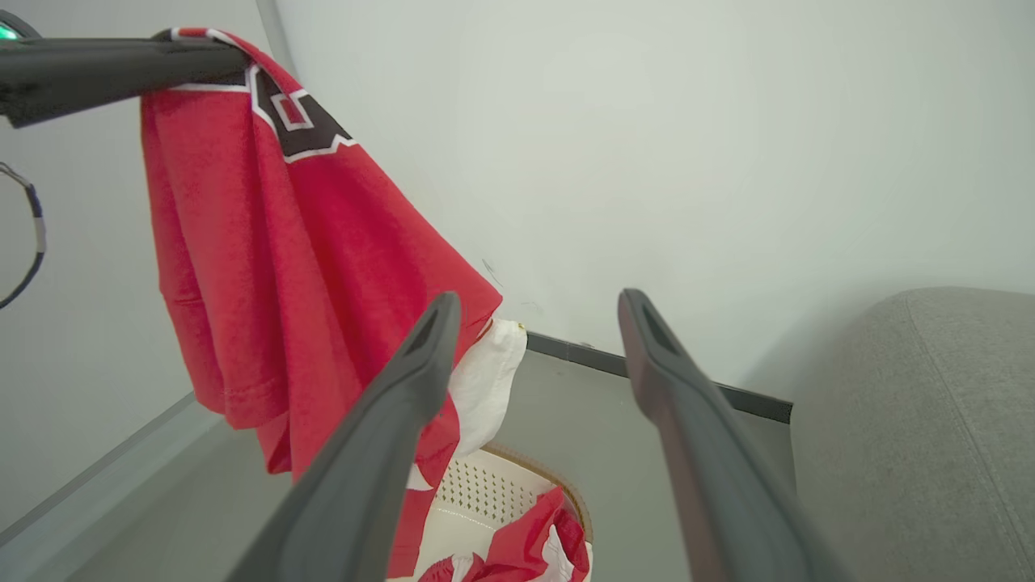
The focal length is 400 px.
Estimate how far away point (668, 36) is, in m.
0.42
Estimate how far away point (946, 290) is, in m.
0.38
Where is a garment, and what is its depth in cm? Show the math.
Pixel: (307, 265)
Opposite edges: (174, 326), (362, 149)
Apparent size = √((362 - 174)² + (326 - 149)²) = 258 px
Actual size ≈ 11.0 cm
Depth = focal length × actual size / apparent size = 400 × 11.0 / 258 = 17.1 cm
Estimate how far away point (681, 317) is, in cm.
60.5
